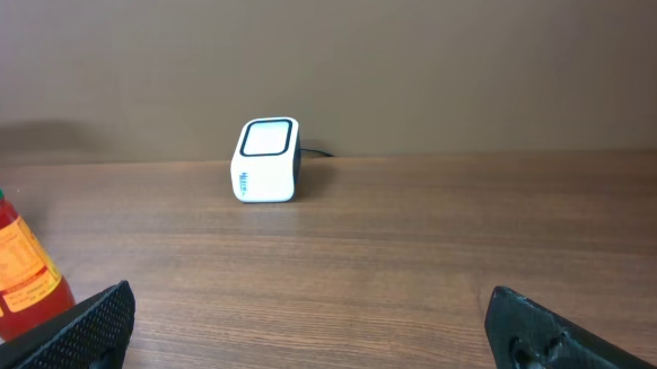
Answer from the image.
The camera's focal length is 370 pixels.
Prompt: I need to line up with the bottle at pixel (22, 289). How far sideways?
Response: My estimate is 9.5 inches left.

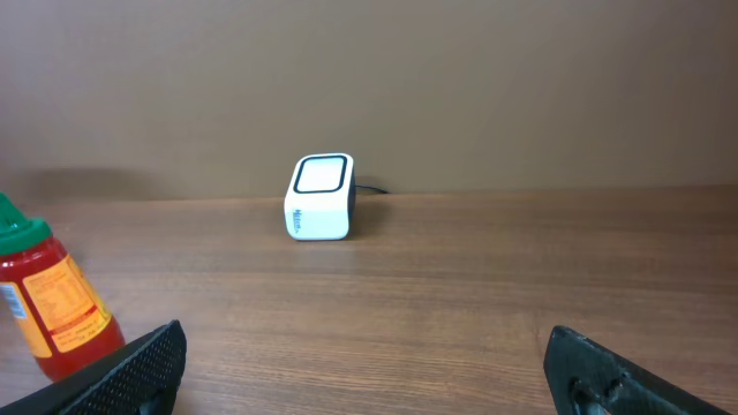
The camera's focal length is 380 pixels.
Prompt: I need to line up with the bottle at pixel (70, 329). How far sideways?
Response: My estimate is 9.5 inches left.

